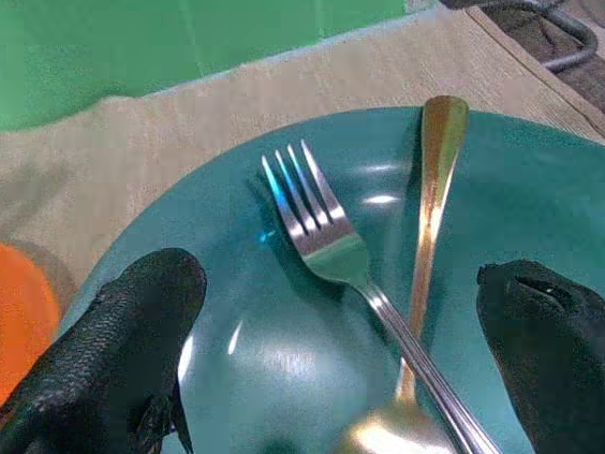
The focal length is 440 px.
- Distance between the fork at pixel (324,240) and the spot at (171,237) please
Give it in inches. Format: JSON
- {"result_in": 2.3}
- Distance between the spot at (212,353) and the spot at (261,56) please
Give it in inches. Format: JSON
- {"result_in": 7.7}
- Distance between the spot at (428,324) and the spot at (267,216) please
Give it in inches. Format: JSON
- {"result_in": 2.9}
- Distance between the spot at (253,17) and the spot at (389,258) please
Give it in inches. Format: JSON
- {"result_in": 6.9}
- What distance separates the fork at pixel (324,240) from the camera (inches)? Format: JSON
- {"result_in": 6.6}
